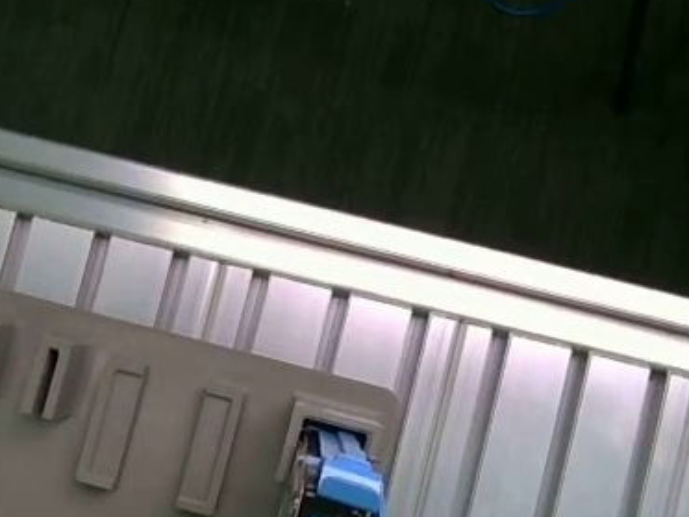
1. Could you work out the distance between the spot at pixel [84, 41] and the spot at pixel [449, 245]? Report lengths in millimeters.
1041 mm
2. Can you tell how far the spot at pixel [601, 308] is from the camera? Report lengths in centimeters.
35.8 cm
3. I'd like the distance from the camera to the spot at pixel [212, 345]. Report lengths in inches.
13.5 in
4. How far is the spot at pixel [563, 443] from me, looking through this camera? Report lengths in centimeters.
35.0 cm
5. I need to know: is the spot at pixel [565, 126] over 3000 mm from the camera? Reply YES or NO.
NO
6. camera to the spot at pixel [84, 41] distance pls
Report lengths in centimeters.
121.4 cm
